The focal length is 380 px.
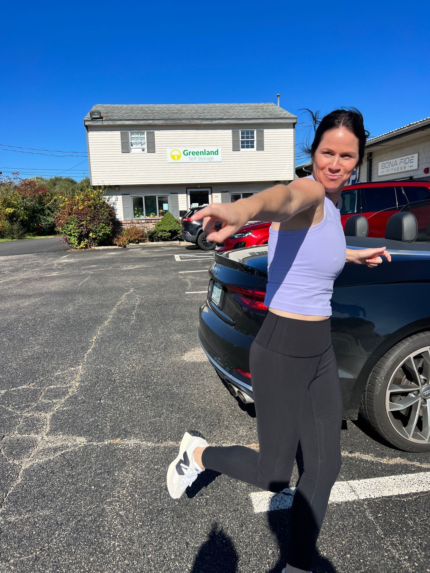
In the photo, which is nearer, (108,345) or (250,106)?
(108,345)

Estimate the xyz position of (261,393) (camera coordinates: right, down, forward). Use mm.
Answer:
(193, 444, 1583)

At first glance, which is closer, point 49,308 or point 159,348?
point 159,348

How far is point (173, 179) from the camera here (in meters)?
21.0

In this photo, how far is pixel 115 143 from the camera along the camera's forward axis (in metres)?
20.4

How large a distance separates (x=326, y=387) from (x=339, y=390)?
0.37 feet

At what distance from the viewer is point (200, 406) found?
3184 mm

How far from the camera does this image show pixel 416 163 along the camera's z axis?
1312 cm

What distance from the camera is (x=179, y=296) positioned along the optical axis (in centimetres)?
705

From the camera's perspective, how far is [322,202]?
4.49 feet

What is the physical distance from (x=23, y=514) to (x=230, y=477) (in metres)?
1.16

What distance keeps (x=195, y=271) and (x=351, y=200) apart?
13.6 ft

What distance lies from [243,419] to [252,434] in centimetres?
23

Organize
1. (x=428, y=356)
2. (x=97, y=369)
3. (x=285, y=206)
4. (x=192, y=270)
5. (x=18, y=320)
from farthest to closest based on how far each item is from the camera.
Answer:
(x=192, y=270)
(x=18, y=320)
(x=97, y=369)
(x=428, y=356)
(x=285, y=206)

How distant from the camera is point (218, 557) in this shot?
1820 mm

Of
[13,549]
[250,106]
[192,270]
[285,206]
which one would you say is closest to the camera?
[285,206]

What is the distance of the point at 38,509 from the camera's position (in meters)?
2.14

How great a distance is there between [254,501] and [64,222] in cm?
1726

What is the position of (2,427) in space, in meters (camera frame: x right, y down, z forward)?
(-1.66, 1.10, 2.98)

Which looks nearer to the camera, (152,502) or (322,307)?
(322,307)

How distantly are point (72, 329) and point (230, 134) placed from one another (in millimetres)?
18357

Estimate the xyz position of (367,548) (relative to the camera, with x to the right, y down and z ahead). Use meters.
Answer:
(0.73, 1.26, 1.83)

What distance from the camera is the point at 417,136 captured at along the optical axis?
12.7m
